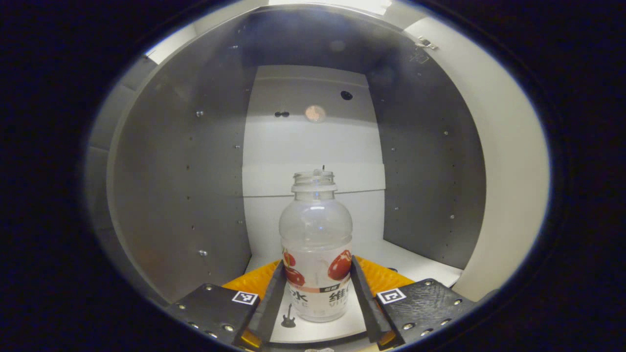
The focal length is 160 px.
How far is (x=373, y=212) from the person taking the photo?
39.5 cm

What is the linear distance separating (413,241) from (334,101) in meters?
0.46

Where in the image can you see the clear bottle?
[316, 254]

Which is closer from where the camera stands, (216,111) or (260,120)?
(216,111)

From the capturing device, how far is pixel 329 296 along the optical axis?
0.10 metres

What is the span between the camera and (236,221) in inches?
10.12

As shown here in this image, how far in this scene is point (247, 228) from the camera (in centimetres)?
31.6

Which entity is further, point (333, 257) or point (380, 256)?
point (380, 256)

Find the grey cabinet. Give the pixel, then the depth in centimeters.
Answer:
[186, 186], 10.9 centimeters

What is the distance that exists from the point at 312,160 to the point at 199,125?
0.26m

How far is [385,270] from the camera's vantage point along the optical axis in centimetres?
9.3

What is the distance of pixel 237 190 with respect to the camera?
0.916 ft

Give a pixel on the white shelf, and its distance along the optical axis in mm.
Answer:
[420,264], 215 mm

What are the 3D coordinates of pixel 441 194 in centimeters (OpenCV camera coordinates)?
(24.2, 3.4, 21.9)

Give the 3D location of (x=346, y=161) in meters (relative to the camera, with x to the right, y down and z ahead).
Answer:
(0.086, -0.049, 0.380)

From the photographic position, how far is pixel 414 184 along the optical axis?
0.29m

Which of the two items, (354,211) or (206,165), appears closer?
(206,165)

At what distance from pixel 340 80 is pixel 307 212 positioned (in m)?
0.48

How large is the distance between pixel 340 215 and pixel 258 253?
12.08 inches

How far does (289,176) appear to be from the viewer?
0.34 meters
